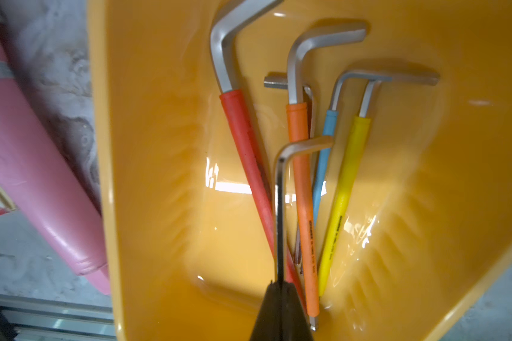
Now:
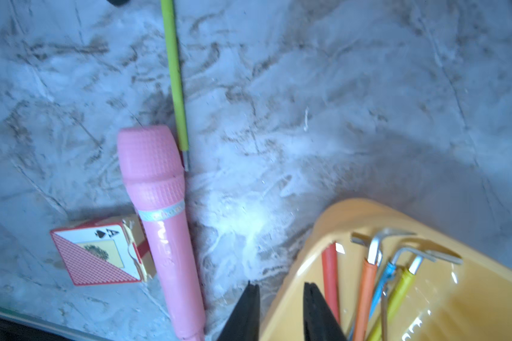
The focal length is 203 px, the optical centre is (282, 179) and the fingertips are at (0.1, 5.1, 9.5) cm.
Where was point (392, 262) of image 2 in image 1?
[333, 105]
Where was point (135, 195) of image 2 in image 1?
out of view
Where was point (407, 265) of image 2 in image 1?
[357, 108]
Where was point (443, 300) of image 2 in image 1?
[420, 156]
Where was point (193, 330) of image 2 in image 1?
[93, 260]
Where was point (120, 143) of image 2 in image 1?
out of view
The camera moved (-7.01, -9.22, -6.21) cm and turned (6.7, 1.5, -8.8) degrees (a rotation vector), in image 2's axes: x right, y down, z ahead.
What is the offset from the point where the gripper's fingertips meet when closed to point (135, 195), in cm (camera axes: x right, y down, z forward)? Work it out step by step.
In image 1: out of view, so can't triangulate
Depth ≈ 15.7 cm
Right of the camera = (x - centre x) × depth / focal length = (135 - 282) × 15.7 / 203 = -11.4 cm
Down from the camera = (y - centre y) × depth / focal length = (195 - 179) × 15.7 / 203 = 1.2 cm
From the fingertips = (right, down, depth) - fingertips = (-11.4, 1.2, 15.7) - (0.1, 5.1, 9.5) = (-11.5, -3.9, 6.2) cm
Is that point where the fingertips would close? no
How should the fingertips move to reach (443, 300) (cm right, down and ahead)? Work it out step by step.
In image 1: (420, 156)
Lens distortion: small, but non-square pixels can throw off triangulation
Depth ≈ 19.0 cm
Right of the camera ≈ 15.2 cm
Down from the camera ≈ 10.6 cm
From the fingertips = (right, down, depth) - fingertips = (15.2, 10.6, 19.0) - (0.1, 5.1, 9.5) = (15.1, 5.5, 9.5) cm
Is that point where the fingertips would close? no
